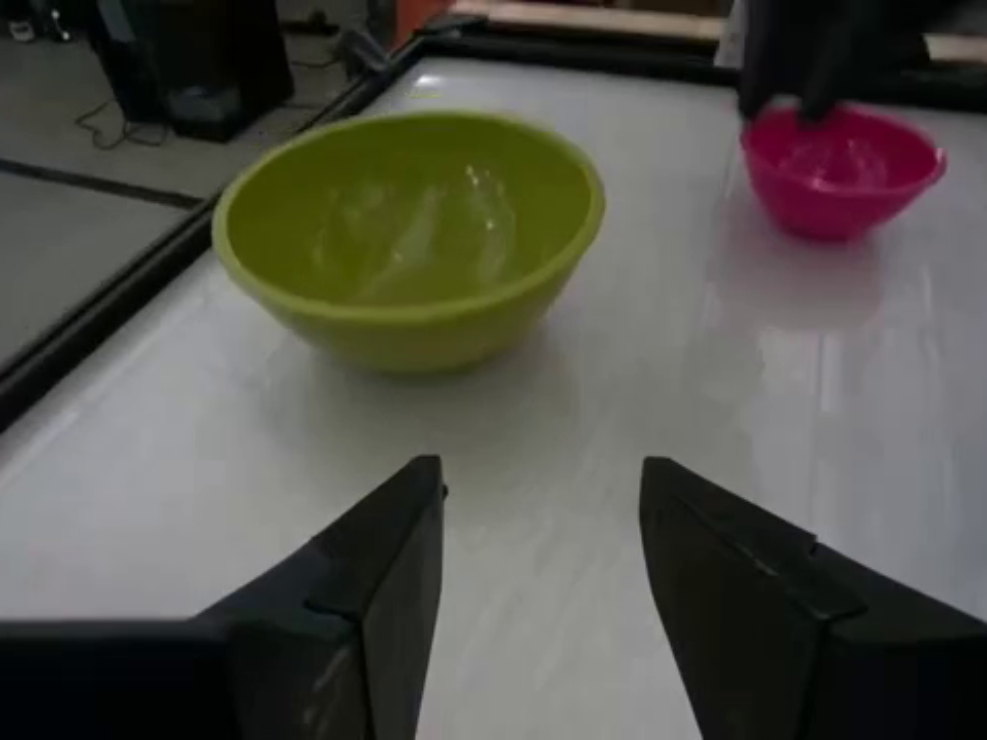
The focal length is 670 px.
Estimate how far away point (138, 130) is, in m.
2.543
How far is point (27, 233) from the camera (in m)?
2.033
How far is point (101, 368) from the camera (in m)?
0.366
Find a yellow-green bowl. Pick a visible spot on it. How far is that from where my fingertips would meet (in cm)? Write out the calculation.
Where the fingertips would meet: at (556, 493), depth: about 11.0 cm
Yellow-green bowl: at (408, 235), depth: about 38.6 cm
Forward = object depth - fingertip depth = 38.6 - 11.0 = 27.6 cm
Right of the fingertips: about -6.0 cm
Down from the fingertips: about -10.1 cm
Distance = sqrt(forward^2 + right^2 + down^2) = sqrt(27.6^2 + (-6.0)^2 + (-10.1)^2) = 30.0 cm
